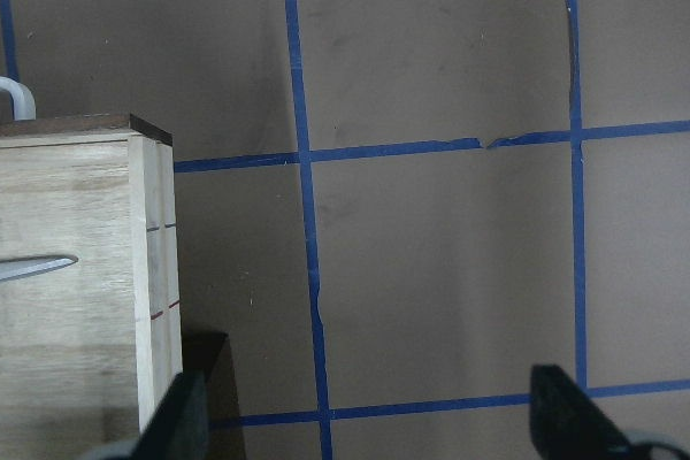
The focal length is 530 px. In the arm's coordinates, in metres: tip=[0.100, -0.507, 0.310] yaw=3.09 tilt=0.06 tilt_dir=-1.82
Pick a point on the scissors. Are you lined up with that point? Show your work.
Scissors: pixel (1, 270)
Where the gripper would land: (337, 233)
Error right in the picture: about -0.230 m
Error up in the picture: about -0.004 m
Picture right, in the arm's axes = (cos(yaw), sin(yaw)) = (cos(3.09), sin(3.09)) = (-0.999, 0.052)
Picture up, in the arm's axes = (-sin(yaw), cos(yaw)) = (-0.052, -0.999)
Move = error right * picture right + error up * picture up = -0.230 * (-0.999, 0.052) + (-0.004) * (-0.052, -0.999) = (0.230, -0.008) m
New position = tip + move = (0.100, -0.507) + (0.230, -0.008) = (0.330, -0.515) m
Length of the move = sqrt(0.230^2 + (-0.008)^2) = 0.230 m
Lined up (within 0.02 m)? 0.230 >= 0.02, so no
